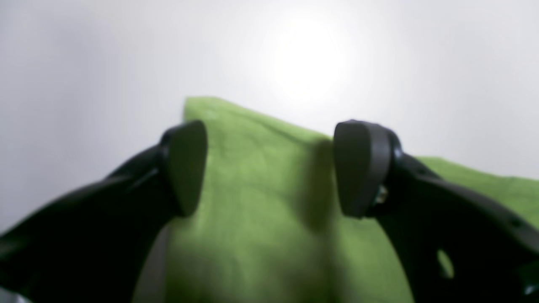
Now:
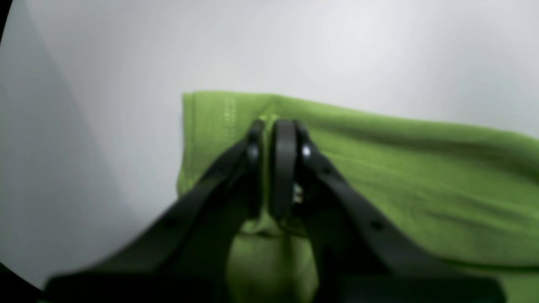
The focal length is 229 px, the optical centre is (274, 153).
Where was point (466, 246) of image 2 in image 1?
out of view
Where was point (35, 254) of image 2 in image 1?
out of view
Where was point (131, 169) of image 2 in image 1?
out of view
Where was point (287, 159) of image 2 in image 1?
moved
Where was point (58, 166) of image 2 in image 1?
out of view
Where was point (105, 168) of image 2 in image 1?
out of view
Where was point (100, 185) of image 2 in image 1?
out of view
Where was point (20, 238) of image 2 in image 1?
out of view
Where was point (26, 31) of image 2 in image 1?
out of view
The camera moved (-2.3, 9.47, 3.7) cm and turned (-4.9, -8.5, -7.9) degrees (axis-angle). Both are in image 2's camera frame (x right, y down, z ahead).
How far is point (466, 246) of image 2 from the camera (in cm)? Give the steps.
Same point in image 1: out of view, so can't triangulate
Depth ~ 12.5 cm
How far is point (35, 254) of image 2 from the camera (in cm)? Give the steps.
Same point in image 1: out of view, so can't triangulate
Depth ~ 14.9 cm
